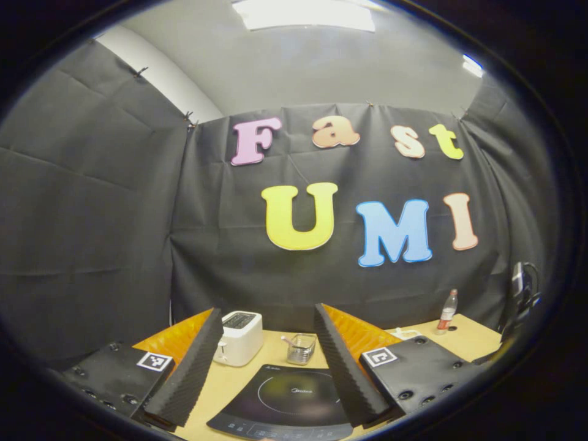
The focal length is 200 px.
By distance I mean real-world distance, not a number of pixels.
Question: Measure the straight-line distance from pixel column 397, row 272 to pixel column 217, row 283.
Answer: About 855 mm

Question: Between pixel column 327, row 122 and pixel column 397, row 272, which is at greater depth?
Answer: Pixel column 327, row 122

Question: Does pixel column 217, row 283 lie beyond 600 mm of the camera?
Answer: Yep

